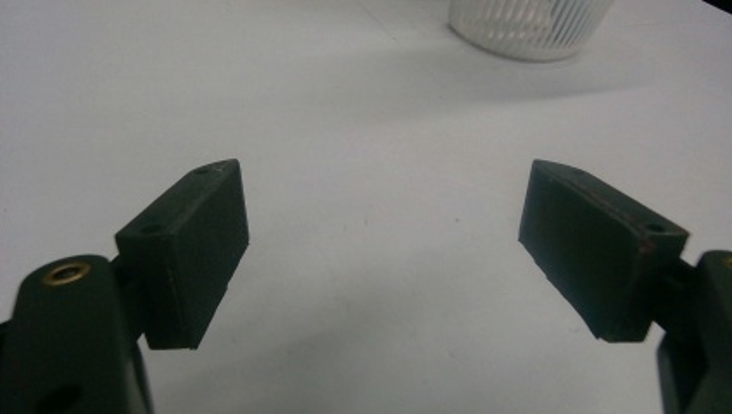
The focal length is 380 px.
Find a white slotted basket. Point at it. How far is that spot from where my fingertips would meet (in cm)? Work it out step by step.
Where the fingertips would meet: at (382, 191), depth ≈ 10.8 cm
White slotted basket: at (525, 30), depth ≈ 27.6 cm
Ahead = object depth - fingertip depth = 27.6 - 10.8 = 16.8 cm
Right of the fingertips ≈ 11.3 cm
Down from the fingertips ≈ -12.7 cm
Distance = √(ahead² + right² + down²) = √(16.8² + 11.3² + (-12.7)²) = 23.9 cm
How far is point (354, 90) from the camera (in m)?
0.227
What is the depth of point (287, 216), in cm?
15.3
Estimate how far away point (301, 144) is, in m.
0.185
